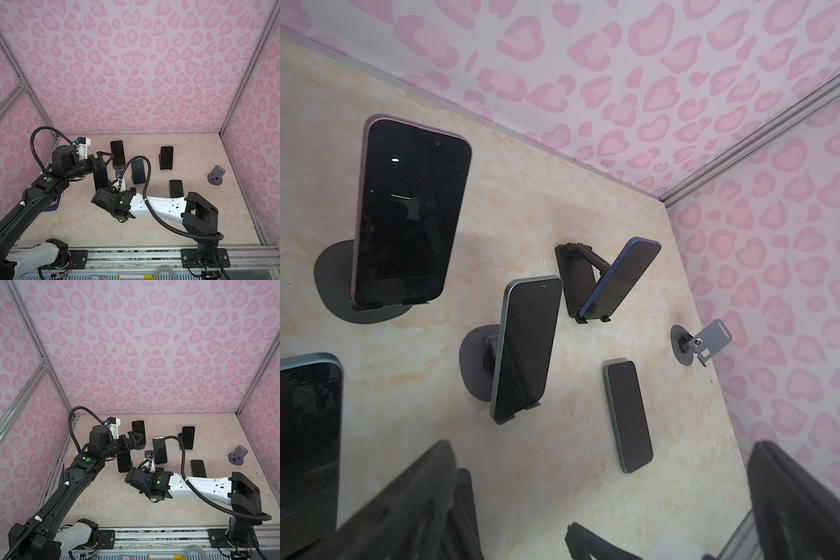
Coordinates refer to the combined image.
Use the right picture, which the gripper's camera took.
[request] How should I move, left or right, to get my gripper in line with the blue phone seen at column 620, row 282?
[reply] right
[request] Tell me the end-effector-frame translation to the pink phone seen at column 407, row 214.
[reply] left by 146 mm, then up by 22 mm, then forward by 177 mm
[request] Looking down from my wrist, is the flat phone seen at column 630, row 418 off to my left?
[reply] nope
